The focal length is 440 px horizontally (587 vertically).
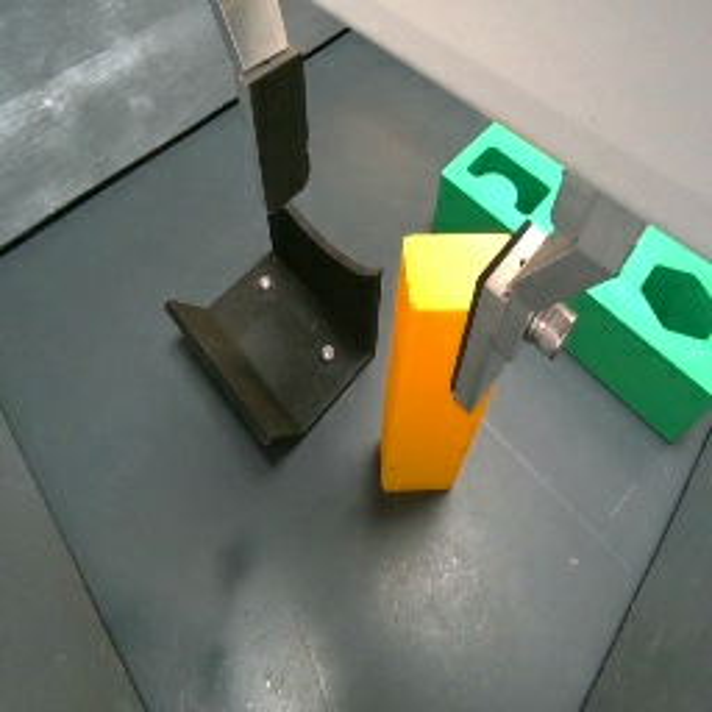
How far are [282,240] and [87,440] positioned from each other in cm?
18.6

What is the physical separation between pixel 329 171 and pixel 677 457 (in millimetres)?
349

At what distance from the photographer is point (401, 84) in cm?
50.9

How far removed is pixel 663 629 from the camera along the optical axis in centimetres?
24.3

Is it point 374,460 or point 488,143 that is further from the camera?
point 488,143

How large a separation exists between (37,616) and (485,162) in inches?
16.00

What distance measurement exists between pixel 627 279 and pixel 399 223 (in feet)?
0.622

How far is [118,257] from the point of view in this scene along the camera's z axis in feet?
1.279

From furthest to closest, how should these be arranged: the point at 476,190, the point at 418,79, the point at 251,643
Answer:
the point at 418,79
the point at 476,190
the point at 251,643

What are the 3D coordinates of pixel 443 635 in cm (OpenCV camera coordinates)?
(5.8, 12.7, 26.1)

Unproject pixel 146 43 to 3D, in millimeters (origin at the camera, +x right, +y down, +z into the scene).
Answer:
(-204, -237, 433)

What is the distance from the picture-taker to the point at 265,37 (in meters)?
0.128

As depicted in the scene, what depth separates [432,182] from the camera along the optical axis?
0.435 metres

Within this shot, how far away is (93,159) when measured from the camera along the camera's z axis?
1.377 feet

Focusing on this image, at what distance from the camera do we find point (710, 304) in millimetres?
311

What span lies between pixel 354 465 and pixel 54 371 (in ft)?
0.797

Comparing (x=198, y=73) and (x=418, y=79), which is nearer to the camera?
(x=198, y=73)

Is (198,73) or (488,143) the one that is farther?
(198,73)

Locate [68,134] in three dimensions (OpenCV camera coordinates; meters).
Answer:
(-0.264, -0.157, 0.406)

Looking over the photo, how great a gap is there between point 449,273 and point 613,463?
211 mm

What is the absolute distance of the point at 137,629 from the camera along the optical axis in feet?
0.859

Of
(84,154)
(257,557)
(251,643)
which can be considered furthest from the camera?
(84,154)

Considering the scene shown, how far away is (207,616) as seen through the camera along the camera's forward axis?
265mm
